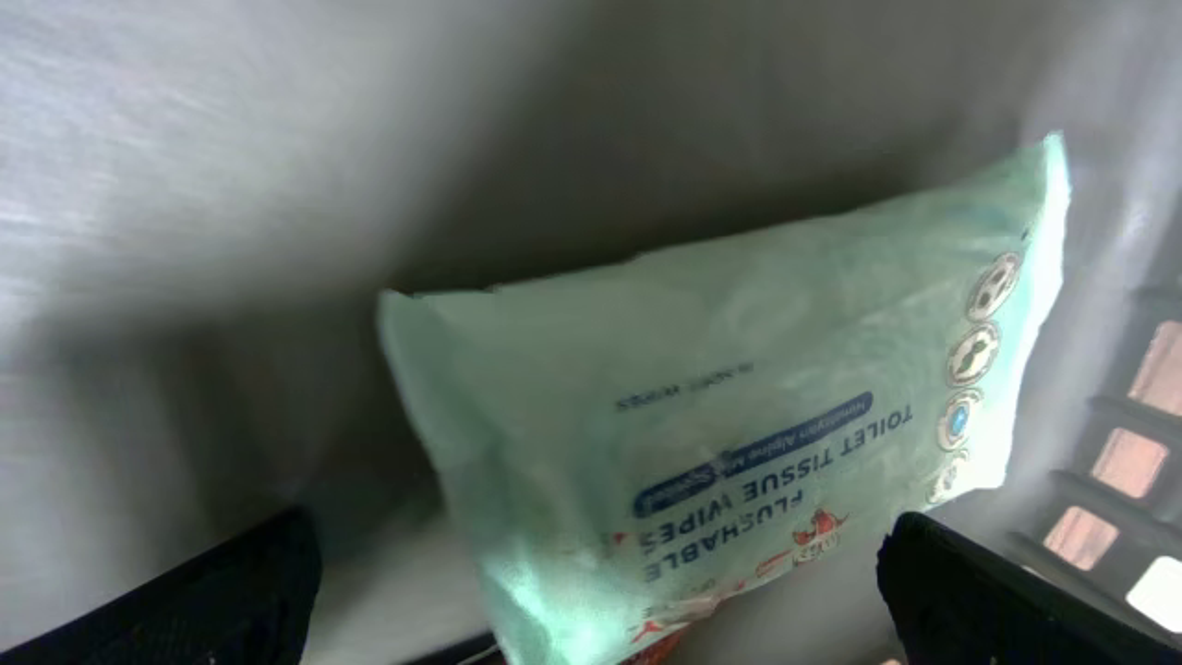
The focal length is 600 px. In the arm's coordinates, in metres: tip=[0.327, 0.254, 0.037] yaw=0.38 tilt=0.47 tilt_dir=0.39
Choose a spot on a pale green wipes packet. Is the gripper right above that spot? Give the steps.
Pale green wipes packet: pixel (691, 407)
Spot straight below the gripper: (588, 544)
Error right in the image ≈ 0.016 m
Error up in the image ≈ 0.023 m
Image right, in the arm's axes = (cos(yaw), sin(yaw)) = (cos(0.38), sin(0.38)) = (0.929, 0.371)
Image up, in the arm's axes = (-sin(yaw), cos(yaw)) = (-0.371, 0.929)
Move = error right × image right + error up × image up = 0.016 × (0.929, 0.371) + 0.023 × (-0.371, 0.929) = (0.006, 0.027) m
Target = tip + move = (0.327, 0.254) + (0.006, 0.027) = (0.333, 0.281) m
Distance to move = √(0.006² + 0.027²) = 0.028 m
Lined up (within 0.02 m)? 0.028 ≥ 0.02, so no
